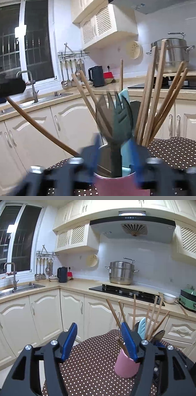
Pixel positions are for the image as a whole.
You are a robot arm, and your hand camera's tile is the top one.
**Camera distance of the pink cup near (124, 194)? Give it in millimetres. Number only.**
118

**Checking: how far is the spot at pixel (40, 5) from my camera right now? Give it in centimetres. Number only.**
144.4

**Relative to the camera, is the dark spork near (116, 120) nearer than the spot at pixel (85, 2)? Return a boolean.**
True

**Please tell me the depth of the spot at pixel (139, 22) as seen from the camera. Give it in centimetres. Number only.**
121.2

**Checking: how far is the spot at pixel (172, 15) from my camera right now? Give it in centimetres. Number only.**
88.2

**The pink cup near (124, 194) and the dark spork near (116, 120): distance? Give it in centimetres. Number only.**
9.1

